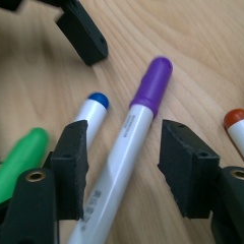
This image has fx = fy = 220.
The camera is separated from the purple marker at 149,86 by 13.5 cm.
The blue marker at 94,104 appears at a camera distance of 12.6 cm.
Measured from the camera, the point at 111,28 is 18.6 cm away.
